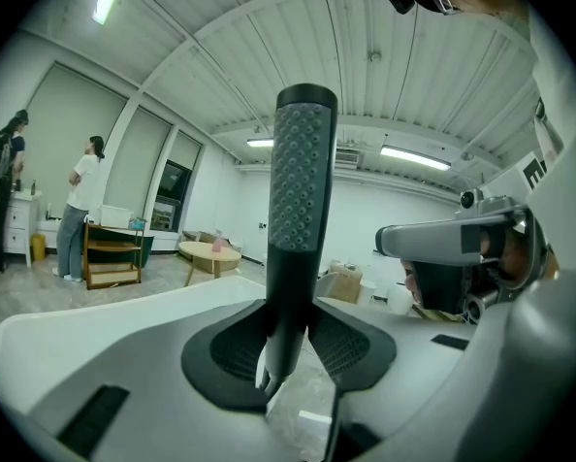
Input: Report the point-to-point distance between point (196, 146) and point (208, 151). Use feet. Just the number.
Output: 0.9
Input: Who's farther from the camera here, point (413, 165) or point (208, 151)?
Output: point (208, 151)
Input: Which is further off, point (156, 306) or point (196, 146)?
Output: point (196, 146)
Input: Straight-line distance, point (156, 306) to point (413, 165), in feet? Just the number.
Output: 12.6
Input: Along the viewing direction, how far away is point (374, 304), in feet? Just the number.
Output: 8.0
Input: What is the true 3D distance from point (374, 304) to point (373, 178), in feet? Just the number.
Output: 8.0
